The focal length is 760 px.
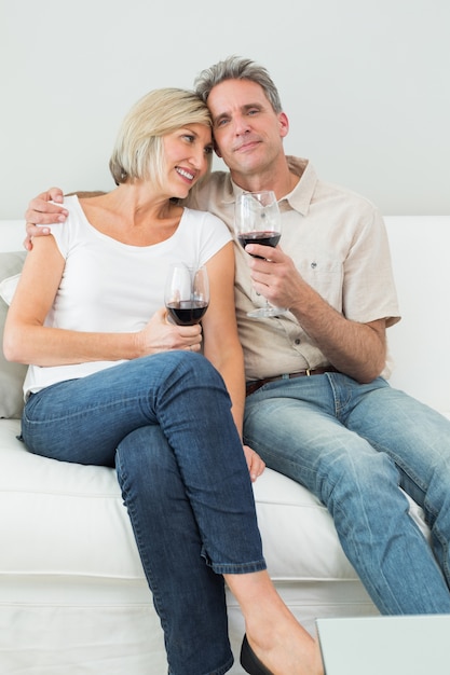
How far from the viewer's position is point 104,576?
150 centimetres

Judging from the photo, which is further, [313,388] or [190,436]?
[313,388]

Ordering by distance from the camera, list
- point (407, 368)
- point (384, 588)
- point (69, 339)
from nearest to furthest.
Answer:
point (384, 588) → point (69, 339) → point (407, 368)

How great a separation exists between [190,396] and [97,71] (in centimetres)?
140

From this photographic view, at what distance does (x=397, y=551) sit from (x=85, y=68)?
5.87 ft

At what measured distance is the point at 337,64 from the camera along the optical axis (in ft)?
8.08

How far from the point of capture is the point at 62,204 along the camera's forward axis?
6.38ft

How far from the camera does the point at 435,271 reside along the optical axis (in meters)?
2.25

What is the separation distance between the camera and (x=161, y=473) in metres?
1.43

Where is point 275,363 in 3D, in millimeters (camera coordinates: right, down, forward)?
(133, 69, 1985)

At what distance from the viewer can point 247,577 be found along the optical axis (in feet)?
4.54

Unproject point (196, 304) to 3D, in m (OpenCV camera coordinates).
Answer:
(-0.06, -0.07, 1.60)

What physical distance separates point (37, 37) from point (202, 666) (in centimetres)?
193

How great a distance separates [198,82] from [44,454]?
1191 mm

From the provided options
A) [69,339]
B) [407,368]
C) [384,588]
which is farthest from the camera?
[407,368]

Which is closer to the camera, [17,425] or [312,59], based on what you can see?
[17,425]

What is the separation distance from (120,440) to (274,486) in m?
0.34

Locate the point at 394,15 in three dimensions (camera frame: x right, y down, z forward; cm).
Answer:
(55, -104, 244)

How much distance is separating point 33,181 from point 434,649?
79.5 inches

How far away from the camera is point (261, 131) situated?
2.00 metres

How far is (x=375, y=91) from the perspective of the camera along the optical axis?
249cm

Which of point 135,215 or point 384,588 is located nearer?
point 384,588

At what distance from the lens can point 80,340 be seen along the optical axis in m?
1.75
